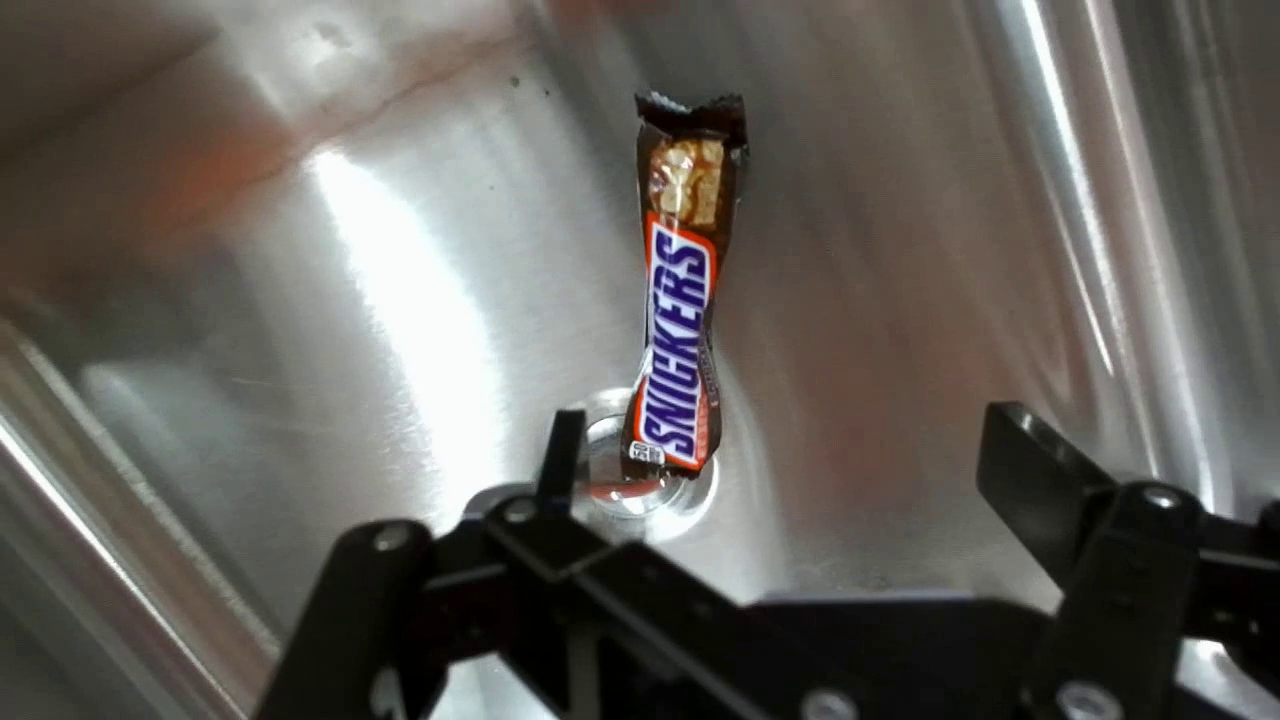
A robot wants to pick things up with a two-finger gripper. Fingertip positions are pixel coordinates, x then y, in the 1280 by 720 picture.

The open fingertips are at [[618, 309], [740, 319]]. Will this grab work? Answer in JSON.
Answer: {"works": true}

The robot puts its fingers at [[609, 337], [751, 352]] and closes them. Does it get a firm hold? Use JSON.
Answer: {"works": true}

